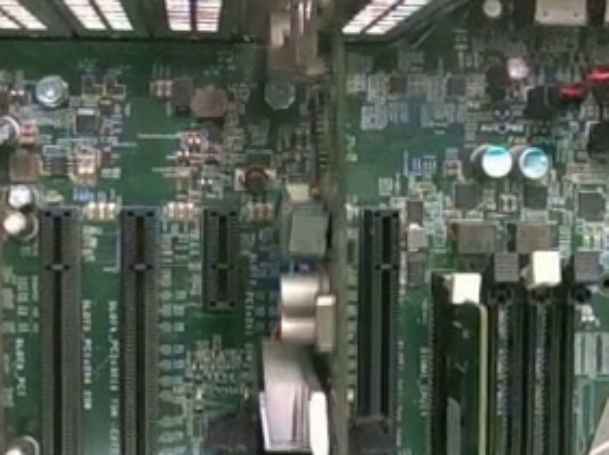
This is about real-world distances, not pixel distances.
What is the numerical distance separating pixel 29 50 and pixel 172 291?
72mm

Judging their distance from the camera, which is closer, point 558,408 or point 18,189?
point 18,189

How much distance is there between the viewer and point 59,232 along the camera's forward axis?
0.208m

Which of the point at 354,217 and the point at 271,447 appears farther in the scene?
the point at 354,217

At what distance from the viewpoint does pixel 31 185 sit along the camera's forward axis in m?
0.213

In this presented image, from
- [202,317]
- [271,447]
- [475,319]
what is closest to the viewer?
[271,447]

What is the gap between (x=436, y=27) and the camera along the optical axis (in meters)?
0.225

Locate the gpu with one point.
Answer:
(302,362)

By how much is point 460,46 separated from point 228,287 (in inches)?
3.44

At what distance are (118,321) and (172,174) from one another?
0.040 meters

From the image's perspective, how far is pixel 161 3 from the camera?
0.553 ft

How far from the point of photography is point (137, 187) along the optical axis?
0.712ft

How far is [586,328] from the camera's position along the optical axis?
0.234 m

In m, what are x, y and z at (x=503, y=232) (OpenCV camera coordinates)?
(0.052, 0.001, 0.229)

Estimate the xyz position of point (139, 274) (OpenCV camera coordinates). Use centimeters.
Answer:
(-4.2, 1.2, 21.5)

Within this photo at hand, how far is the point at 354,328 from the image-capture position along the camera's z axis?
0.739 ft

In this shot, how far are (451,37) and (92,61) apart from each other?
0.094 m

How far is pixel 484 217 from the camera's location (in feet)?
0.750
